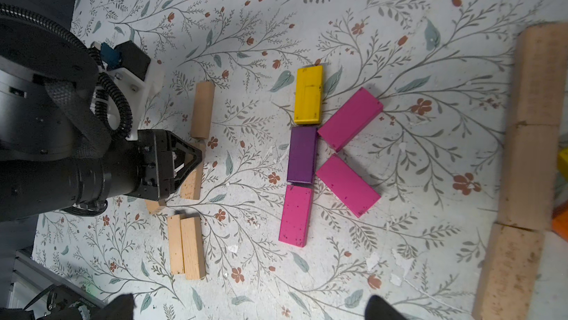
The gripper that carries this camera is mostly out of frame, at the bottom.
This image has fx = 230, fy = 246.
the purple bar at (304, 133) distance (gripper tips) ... 20 centimeters
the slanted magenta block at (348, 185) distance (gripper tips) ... 18 centimeters
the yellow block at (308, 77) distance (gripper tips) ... 24 centimeters
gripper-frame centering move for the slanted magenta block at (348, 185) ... 10 centimeters to the right / 3 centimeters down
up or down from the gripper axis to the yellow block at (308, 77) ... up
